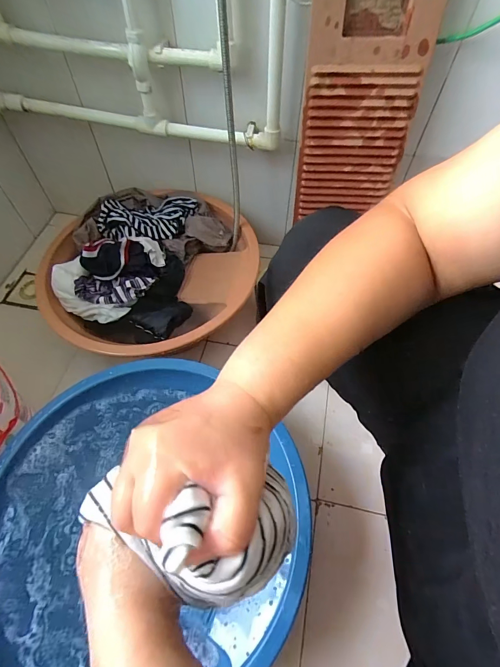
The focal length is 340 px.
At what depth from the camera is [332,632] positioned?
569 mm

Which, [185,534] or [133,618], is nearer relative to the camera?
[185,534]

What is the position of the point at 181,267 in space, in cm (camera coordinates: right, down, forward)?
(-15.8, -15.2, 79.5)

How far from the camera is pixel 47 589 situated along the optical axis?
489 mm

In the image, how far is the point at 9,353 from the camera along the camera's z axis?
0.911m

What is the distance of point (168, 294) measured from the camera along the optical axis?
76.9 cm

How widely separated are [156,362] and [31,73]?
0.705m

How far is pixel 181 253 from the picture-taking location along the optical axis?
2.654 ft

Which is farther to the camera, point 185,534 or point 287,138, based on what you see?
point 287,138

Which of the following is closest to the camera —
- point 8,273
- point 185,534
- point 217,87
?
point 185,534

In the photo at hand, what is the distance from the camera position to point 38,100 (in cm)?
77.9

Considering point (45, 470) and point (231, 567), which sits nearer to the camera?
point (231, 567)

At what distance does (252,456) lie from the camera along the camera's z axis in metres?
0.193

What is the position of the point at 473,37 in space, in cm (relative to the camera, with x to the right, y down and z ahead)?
(34.8, -46.0, 53.6)

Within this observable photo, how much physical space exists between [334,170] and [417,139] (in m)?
0.190

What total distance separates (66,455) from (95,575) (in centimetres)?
44.2

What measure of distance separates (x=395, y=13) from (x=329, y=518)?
83.8 cm

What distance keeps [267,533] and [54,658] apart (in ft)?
1.577

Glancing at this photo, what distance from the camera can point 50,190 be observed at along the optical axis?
1032 millimetres

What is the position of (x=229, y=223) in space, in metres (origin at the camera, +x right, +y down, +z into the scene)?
(-0.052, -0.276, 0.868)

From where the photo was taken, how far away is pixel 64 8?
63.4 centimetres

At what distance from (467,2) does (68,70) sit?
0.739 m

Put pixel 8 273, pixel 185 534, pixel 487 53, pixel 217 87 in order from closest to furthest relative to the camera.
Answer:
pixel 185 534 → pixel 487 53 → pixel 217 87 → pixel 8 273
